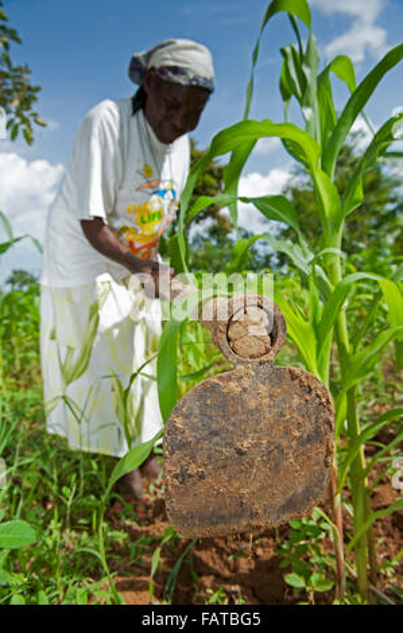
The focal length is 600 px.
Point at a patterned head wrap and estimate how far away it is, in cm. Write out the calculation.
Pixel: (175, 63)
Edge pixels: (131, 61), (212, 66)
Span in the image = sqrt((212 - 131)^2 + (66 - 61)^2) = 81 px
True span: about 19.6 cm
Distance = focal length * true span / span in the image = 600 * 19.6 / 81 = 145.2 cm
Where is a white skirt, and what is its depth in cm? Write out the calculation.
Pixel: (100, 364)
Edge pixels: (96, 279), (107, 454)
Span in the image = sqrt((107 - 96)^2 + (454 - 279)^2) = 175 px
True span: about 47.3 cm
Distance = focal length * true span / span in the image = 600 * 47.3 / 175 = 162.2 cm
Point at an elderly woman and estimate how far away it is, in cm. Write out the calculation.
Pixel: (117, 257)
Edge pixels: (81, 447), (154, 47)
Span in the image = sqrt((154 - 81)^2 + (447 - 47)^2) = 407 px
True span: about 108.4 cm
Distance = focal length * true span / span in the image = 600 * 108.4 / 407 = 159.8 cm
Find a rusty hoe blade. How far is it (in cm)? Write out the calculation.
Pixel: (248, 432)
Edge pixels: (229, 532), (272, 303)
Span in the image = sqrt((272 - 229)^2 + (532 - 303)^2) = 233 px
True span: about 29.8 cm
Distance = focal length * true span / span in the image = 600 * 29.8 / 233 = 76.7 cm
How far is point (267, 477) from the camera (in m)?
0.772
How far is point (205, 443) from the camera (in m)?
0.748
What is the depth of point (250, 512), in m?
0.775
